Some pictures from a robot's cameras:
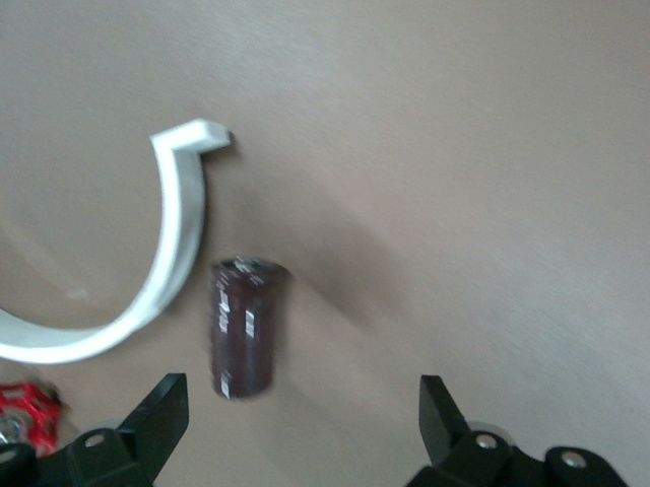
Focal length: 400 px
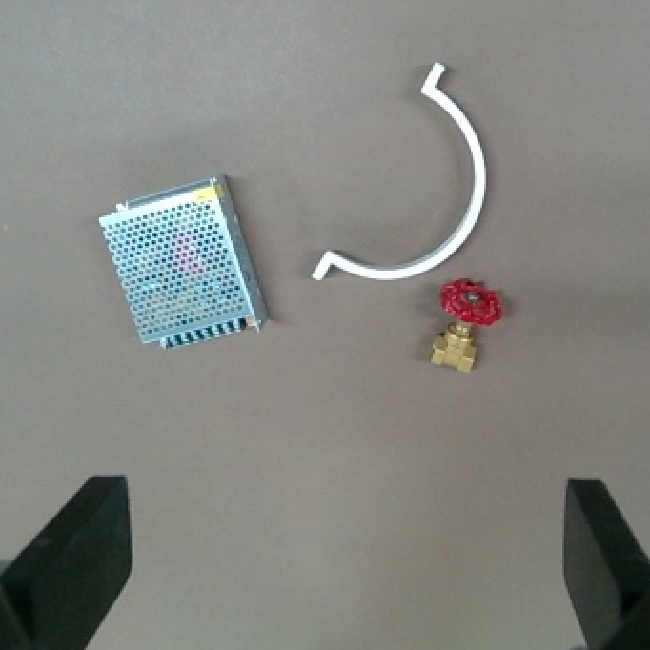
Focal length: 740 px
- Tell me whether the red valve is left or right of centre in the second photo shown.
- Right
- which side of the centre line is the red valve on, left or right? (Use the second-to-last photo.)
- Left
